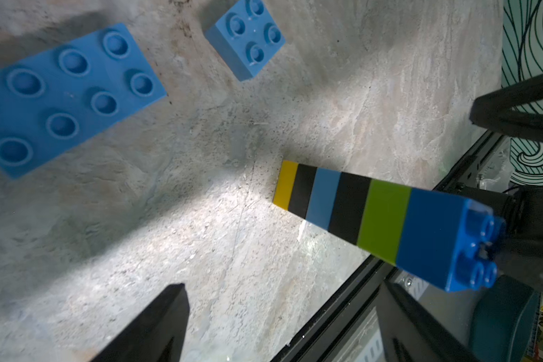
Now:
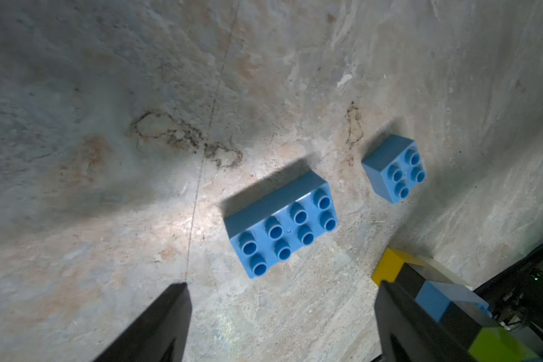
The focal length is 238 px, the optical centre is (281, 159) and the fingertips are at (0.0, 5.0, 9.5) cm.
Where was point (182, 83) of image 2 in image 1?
out of view
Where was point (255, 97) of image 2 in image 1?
out of view
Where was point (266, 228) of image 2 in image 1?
[1, 76]
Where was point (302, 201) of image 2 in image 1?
[77, 43]
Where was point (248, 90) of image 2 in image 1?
out of view
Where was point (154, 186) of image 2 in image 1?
out of view
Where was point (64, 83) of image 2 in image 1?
out of view
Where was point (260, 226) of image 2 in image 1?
out of view
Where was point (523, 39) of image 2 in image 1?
out of view
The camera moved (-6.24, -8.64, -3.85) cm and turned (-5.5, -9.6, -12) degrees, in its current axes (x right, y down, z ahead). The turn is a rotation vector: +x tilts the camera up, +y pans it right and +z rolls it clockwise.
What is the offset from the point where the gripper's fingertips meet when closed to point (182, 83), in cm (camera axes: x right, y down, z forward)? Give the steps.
Same point in image 1: out of view, so can't triangulate
Depth ≈ 11.2 cm
Right of the camera ≈ -4.7 cm
Down from the camera ≈ -3.4 cm
From the fingertips = (right, down, depth) - fingertips = (-4.7, -3.4, 11.2) - (0.0, 5.0, 9.5) = (-4.7, -8.4, 1.7) cm
Would the fingertips close on that exact spot? no
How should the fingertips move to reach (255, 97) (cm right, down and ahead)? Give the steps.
Same point in image 1: out of view, so can't triangulate
Depth ≈ 12.8 cm
Right of the camera ≈ -1.4 cm
Down from the camera ≈ -3.1 cm
From the fingertips = (right, down, depth) - fingertips = (-1.4, -3.1, 12.8) - (0.0, 5.0, 9.5) = (-1.4, -8.1, 3.3) cm
Would the fingertips close on that exact spot? no
